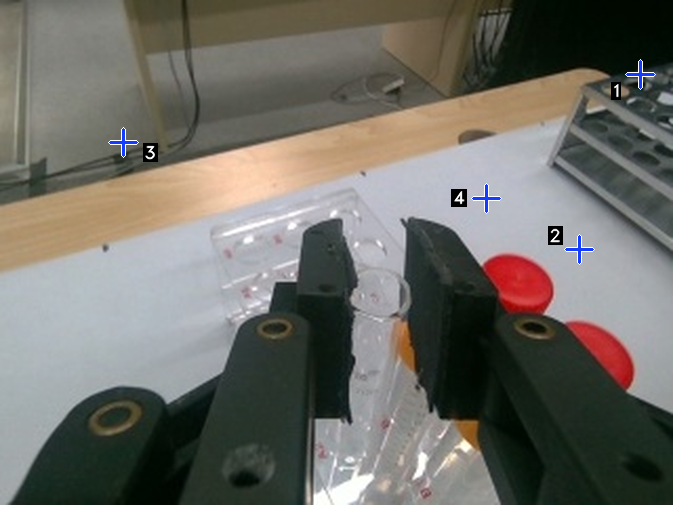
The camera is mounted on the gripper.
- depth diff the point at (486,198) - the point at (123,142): -122.9 cm
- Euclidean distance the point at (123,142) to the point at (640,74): 159.6 cm
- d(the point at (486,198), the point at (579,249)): 7.5 cm
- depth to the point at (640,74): 35.7 cm
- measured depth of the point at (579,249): 32.3 cm
